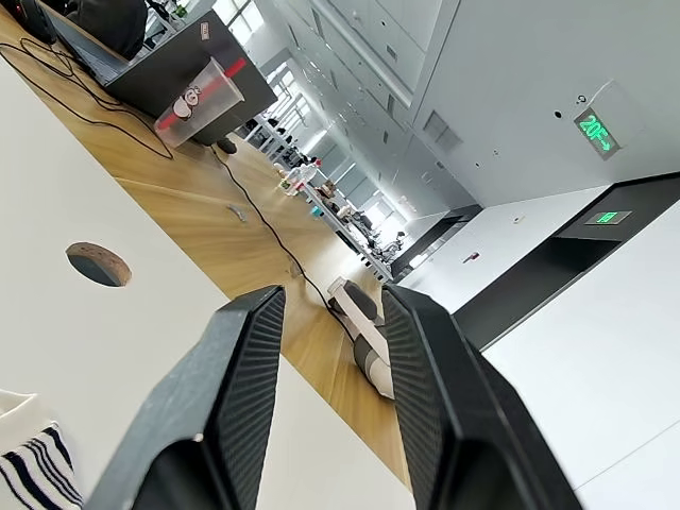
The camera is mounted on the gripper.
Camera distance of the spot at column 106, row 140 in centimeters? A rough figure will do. about 45 cm
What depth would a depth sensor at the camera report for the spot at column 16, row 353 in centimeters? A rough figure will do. about 17 cm
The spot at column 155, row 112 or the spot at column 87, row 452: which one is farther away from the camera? the spot at column 155, row 112
